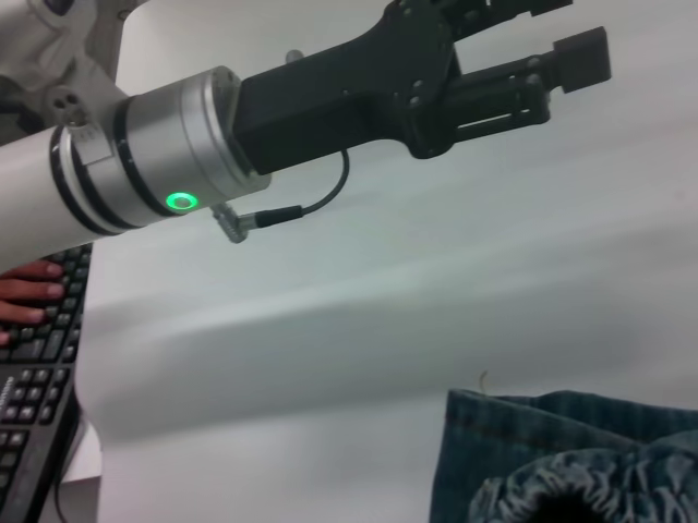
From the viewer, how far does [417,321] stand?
34.8 centimetres

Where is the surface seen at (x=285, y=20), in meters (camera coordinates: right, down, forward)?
(-0.058, -0.198, 0.539)

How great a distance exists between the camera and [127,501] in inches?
13.20

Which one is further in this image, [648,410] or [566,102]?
[566,102]

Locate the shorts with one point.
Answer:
(513,437)

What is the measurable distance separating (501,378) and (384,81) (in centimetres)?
16.0

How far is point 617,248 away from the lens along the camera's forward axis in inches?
13.45

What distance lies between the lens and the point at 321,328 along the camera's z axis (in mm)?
361

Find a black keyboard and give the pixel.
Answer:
[33, 372]

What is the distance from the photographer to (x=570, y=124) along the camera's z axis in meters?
0.399

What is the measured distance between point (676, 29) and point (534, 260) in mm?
196

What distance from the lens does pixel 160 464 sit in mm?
342

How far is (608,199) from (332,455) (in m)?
0.200

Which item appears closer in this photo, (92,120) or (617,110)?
(92,120)

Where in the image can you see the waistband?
(578, 479)

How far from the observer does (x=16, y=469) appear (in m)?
0.570

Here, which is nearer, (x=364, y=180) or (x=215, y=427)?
(x=215, y=427)

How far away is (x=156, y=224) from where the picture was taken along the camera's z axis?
17.44 inches

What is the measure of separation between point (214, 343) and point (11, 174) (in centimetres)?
15.3

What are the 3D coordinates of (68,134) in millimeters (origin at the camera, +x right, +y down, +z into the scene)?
(-110, -49, 254)
